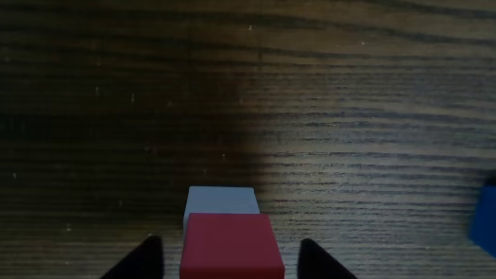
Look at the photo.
Given a maximum fingertip travel of 1 cm, is the grey cube at pixel (221, 200) out of reach of the gripper?
Answer: Yes.
To move the grey cube at pixel (221, 200) onto the spot where the red cube at pixel (232, 266) is, which way and how far in camera left/right, up/down and forward/back? I need it in centimetres.
Answer: Right 0.3 cm, down 1.0 cm, back 3.7 cm.
